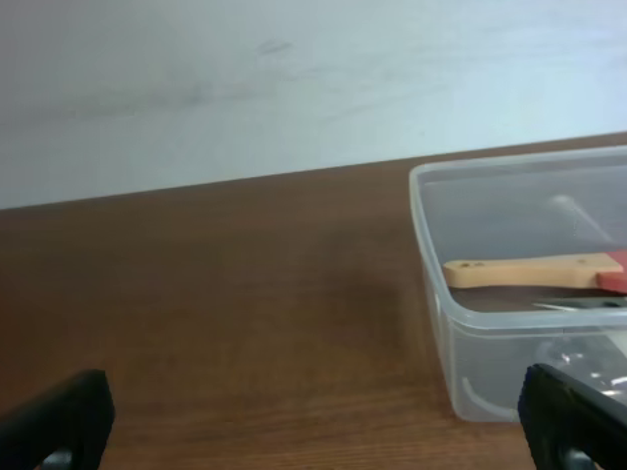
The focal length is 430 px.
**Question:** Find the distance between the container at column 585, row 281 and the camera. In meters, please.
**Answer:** Its depth is about 0.326 m.

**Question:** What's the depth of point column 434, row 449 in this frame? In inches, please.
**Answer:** Around 10.1 in.

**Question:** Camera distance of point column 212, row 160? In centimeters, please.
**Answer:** The camera is 62.9 cm from point column 212, row 160.

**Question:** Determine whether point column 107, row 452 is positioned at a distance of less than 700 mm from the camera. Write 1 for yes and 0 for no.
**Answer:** 1

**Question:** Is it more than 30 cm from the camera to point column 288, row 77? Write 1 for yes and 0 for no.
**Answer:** 1

